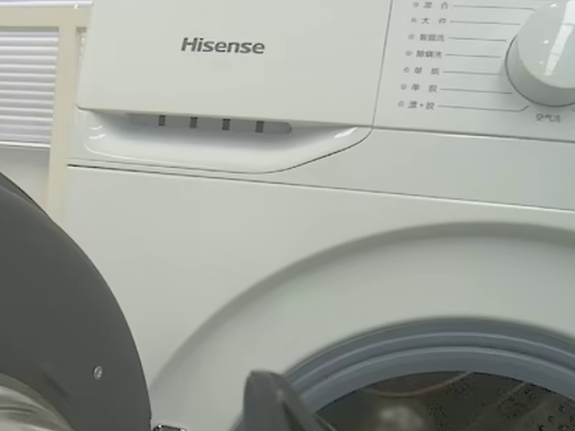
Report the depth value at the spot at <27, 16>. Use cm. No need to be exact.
roughly 123 cm
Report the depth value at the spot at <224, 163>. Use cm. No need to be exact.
roughly 43 cm
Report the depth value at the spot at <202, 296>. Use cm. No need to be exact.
roughly 43 cm
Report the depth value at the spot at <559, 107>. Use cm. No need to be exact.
roughly 42 cm
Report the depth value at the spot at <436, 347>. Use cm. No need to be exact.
roughly 43 cm
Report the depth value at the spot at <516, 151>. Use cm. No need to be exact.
roughly 42 cm
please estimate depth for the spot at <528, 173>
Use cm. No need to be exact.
roughly 42 cm
